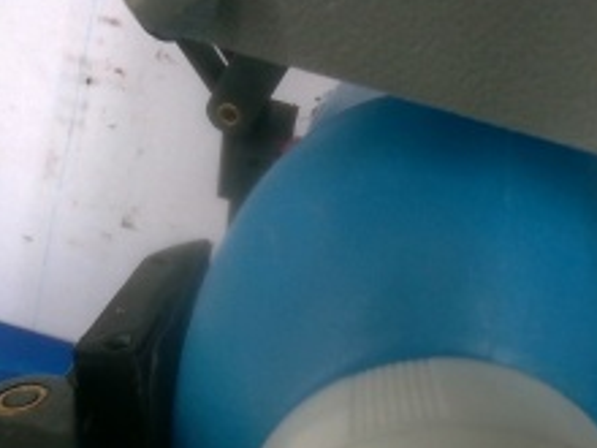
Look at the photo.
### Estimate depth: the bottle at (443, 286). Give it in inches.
2.5 inches

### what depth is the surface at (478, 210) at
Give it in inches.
2.6 inches

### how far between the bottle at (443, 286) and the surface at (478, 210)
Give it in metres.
0.010 metres

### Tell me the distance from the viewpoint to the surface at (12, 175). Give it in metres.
0.323 metres

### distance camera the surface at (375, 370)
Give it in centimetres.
6.0 centimetres

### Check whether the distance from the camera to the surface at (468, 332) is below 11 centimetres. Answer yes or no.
yes

